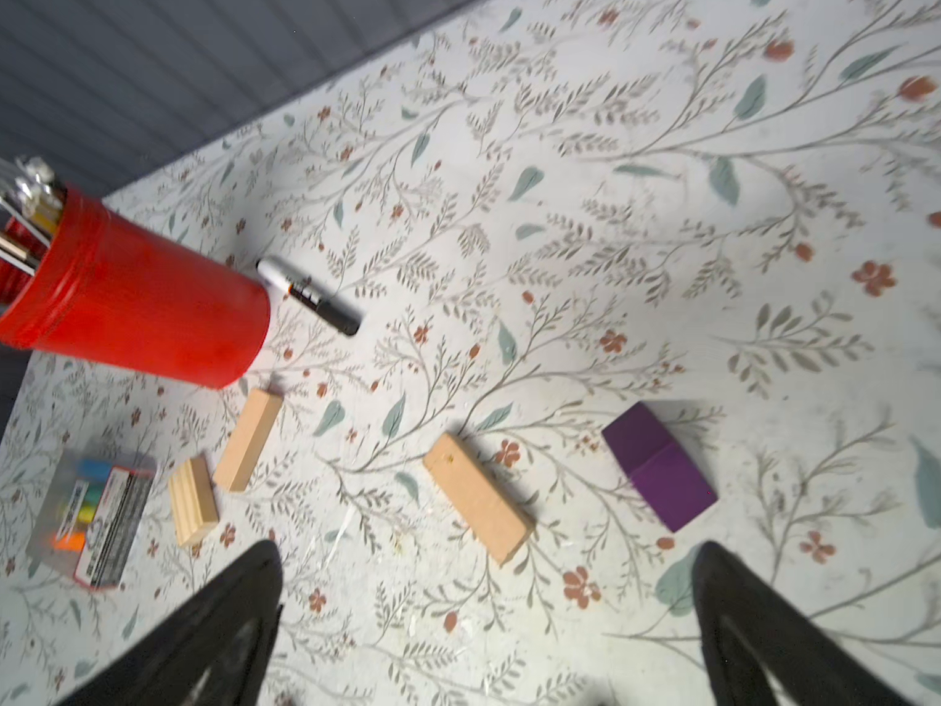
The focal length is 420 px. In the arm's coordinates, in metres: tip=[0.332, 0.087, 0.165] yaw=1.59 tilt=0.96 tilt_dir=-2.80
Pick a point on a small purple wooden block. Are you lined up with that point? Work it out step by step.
Small purple wooden block: pixel (659, 476)
Going straight down, the gripper lands at: (601, 540)
Gap right in the image ≈ 0.035 m
Gap up in the image ≈ 0.026 m
Image right, in the arm's axes = (cos(yaw), sin(yaw)) = (cos(1.59), sin(1.59)) = (-0.019, 1.000)
Image up, in the arm's axes = (-sin(yaw), cos(yaw)) = (-1.000, -0.019)
Move = gap right × image right + gap up × image up = 0.035 × (-0.019, 1.000) + 0.026 × (-1.000, -0.019) = (-0.027, 0.035) m
New position = tip + move = (0.332, 0.087) + (-0.027, 0.035) = (0.305, 0.122) m
Distance to move = √((-0.027)² + 0.035²) = 0.044 m
Lined up (within 0.02 m)? 0.044 ≥ 0.02, so no
